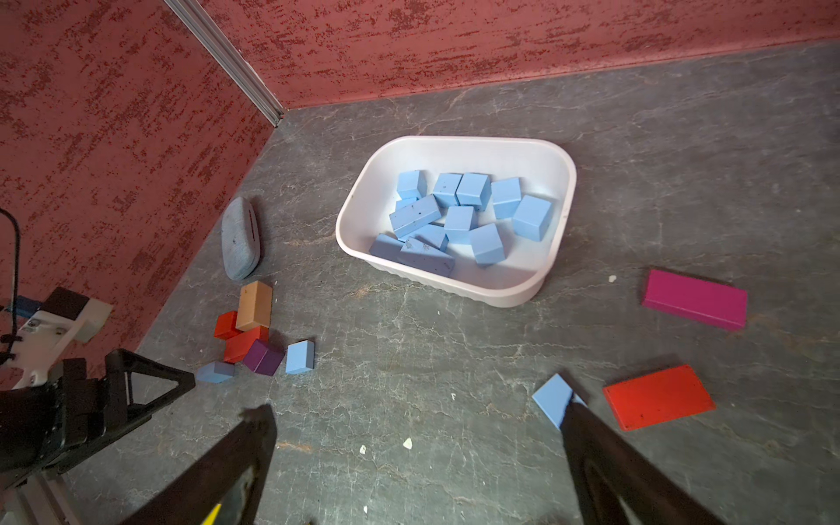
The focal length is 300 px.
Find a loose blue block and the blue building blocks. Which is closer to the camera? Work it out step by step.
Loose blue block: pixel (551, 397), depth ≈ 24.1 cm
Blue building blocks: pixel (459, 218), depth ≈ 33.1 cm
Comparison: 24.1 < 33.1
Closer: loose blue block
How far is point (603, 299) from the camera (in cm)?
27.1
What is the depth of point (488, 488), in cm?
24.2
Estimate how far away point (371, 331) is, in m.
0.35
